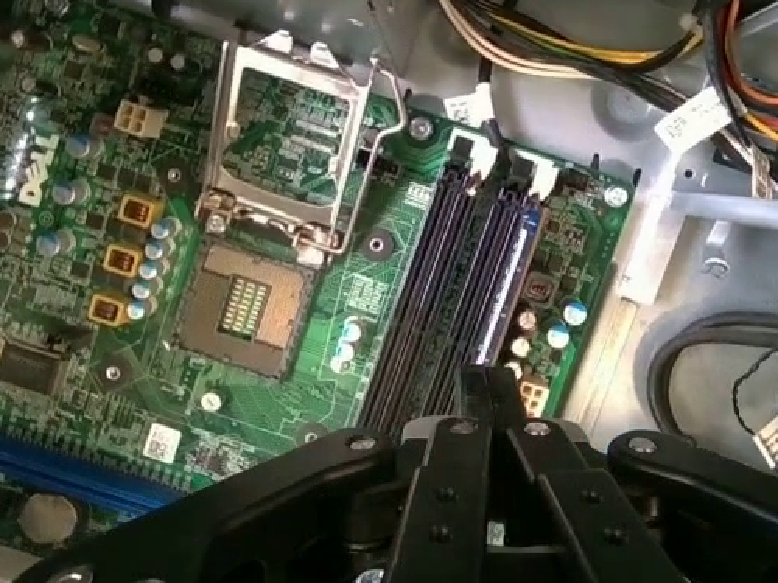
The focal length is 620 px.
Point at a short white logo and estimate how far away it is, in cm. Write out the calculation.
Pixel: (31, 192)
Edge pixels: (28, 203), (48, 136)
Span in the image = √((48 - 28)² + (203 - 136)²) = 70 px
Actual span ≈ 2.5 cm
Depth = focal length × actual span / span in the image = 620 × 2.5 / 70 = 22.1 cm
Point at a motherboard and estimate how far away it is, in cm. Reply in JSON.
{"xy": [221, 257], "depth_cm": 21.4}
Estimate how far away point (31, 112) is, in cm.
21.2
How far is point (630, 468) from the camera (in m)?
0.11
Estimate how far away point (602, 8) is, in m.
0.22
